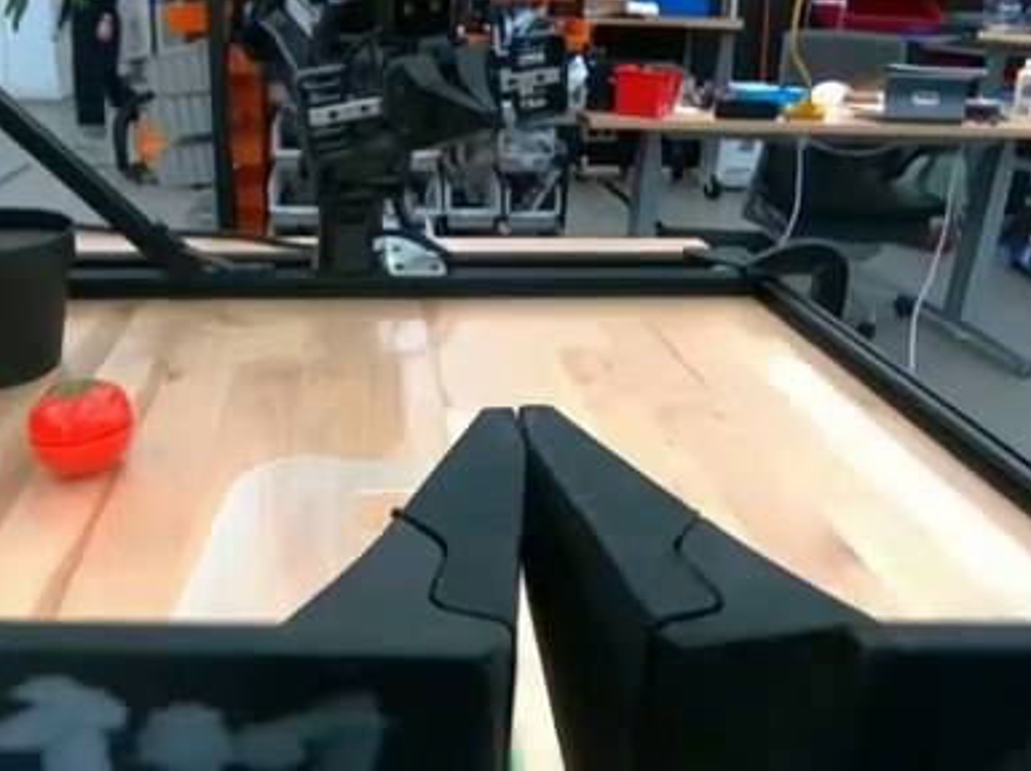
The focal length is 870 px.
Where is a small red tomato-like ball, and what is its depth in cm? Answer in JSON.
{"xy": [84, 413], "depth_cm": 45.9}
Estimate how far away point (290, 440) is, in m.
0.517
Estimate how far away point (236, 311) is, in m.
0.709
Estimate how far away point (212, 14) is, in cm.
246.9
